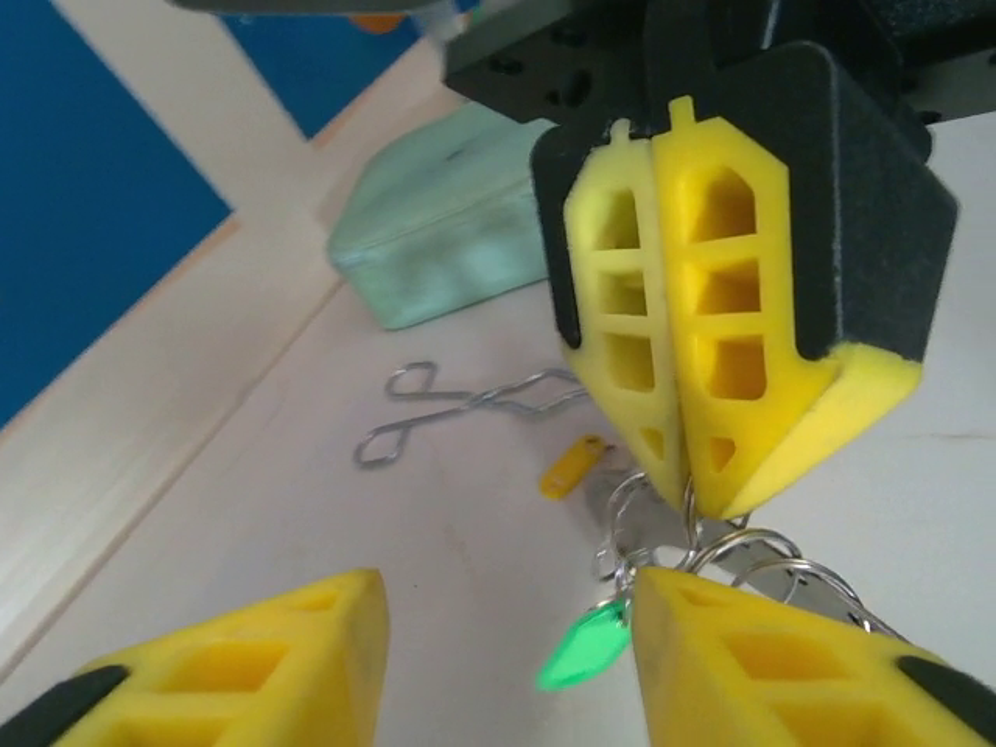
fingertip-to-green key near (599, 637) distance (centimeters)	6.6
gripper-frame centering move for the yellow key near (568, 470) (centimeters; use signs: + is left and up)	-3.8, -13.7
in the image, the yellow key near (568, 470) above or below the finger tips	above
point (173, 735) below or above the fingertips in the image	below
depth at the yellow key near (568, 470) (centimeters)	36.2
